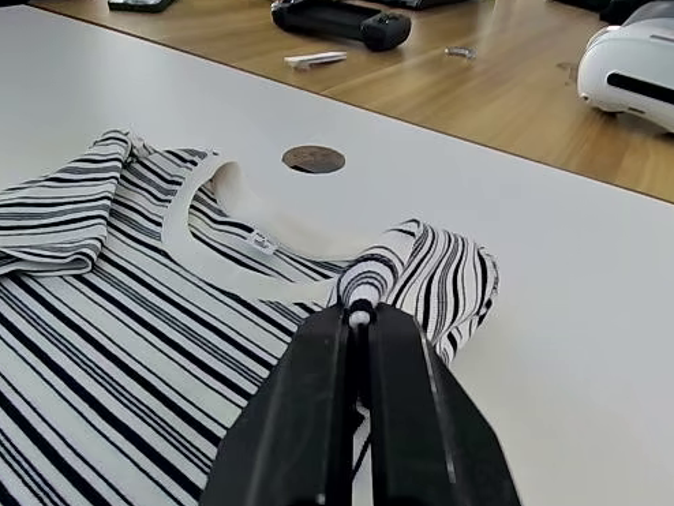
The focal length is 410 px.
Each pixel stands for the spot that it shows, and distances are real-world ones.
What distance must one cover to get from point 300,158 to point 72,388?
22.5cm

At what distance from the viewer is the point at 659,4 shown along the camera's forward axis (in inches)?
17.05

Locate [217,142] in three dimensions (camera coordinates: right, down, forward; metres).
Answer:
(-0.094, -0.087, 0.348)

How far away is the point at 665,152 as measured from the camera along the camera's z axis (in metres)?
0.391

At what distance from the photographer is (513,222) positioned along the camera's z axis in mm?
277

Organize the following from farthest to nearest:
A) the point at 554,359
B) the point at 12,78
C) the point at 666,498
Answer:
the point at 12,78
the point at 554,359
the point at 666,498

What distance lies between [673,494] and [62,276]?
0.925 feet

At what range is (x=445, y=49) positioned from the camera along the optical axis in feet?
2.102

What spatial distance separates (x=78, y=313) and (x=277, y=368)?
0.165 meters

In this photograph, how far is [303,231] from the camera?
0.252m

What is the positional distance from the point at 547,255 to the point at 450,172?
11.2 cm

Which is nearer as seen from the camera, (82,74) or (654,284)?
(654,284)

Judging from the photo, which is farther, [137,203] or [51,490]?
[137,203]

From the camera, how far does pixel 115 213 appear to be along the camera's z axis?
25.8cm

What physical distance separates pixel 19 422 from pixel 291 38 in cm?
59.5

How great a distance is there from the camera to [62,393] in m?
0.164

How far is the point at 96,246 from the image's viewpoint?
0.229m

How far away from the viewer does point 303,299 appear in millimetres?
206

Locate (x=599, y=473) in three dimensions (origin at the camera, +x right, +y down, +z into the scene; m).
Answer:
(0.098, 0.082, 0.142)

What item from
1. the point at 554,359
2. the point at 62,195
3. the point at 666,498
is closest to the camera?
the point at 666,498

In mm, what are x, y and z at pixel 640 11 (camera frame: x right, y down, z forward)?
(326, -259, 445)

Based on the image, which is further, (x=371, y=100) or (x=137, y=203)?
(x=371, y=100)

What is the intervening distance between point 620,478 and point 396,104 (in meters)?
0.390
